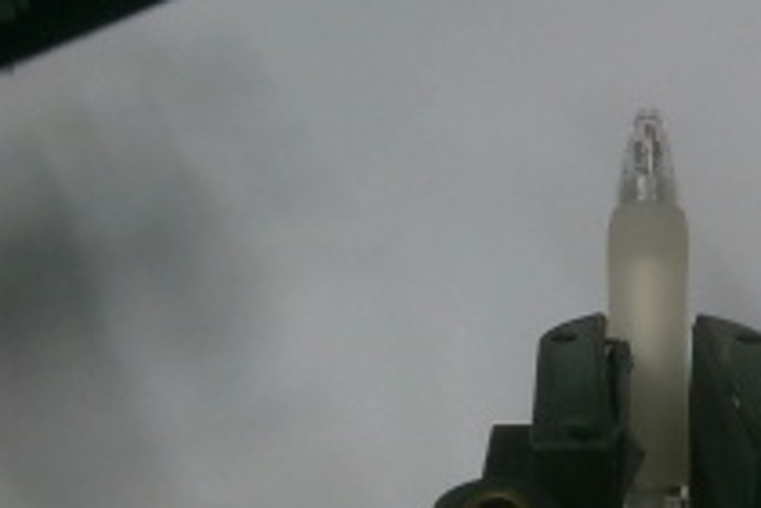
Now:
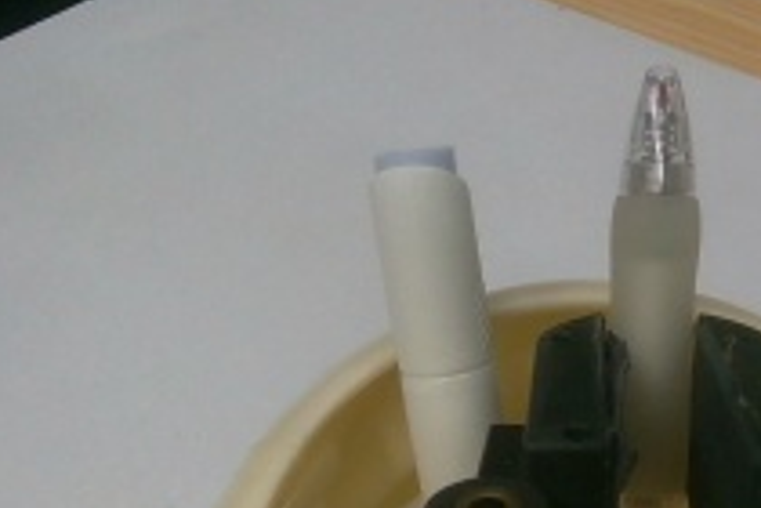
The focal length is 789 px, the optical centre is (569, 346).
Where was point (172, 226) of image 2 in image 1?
[711, 161]
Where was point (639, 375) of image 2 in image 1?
moved
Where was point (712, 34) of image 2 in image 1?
out of view
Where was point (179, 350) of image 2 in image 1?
hidden
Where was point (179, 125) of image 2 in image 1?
[708, 17]
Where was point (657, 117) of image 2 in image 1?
moved
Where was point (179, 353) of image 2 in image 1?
hidden
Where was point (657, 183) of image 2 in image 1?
moved
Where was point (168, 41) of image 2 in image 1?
out of view
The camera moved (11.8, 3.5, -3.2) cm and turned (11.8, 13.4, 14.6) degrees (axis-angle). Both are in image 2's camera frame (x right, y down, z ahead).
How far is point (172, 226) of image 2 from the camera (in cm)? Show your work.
In image 1: (711, 161)
Lens distortion: small
With the camera's turn undone = (711, 161) rotated by (-11.8, -13.4, -14.6) degrees = (496, 321)
Shift in x = 496 - 172 = 324 px
Pixels from centre = 496 - 569 = -73 px
Depth = (focal length * move right - pixels from centre * move ahead) / shift = (789 * 11.8 - (-73) * (-3.2)) / 324 = (9310.2 - 233.6) / 324 = 9076.6 / 324 = 28.0 cm
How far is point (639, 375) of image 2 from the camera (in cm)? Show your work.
In image 1: it moved, so can't triangulate
Depth: about 8.8 cm
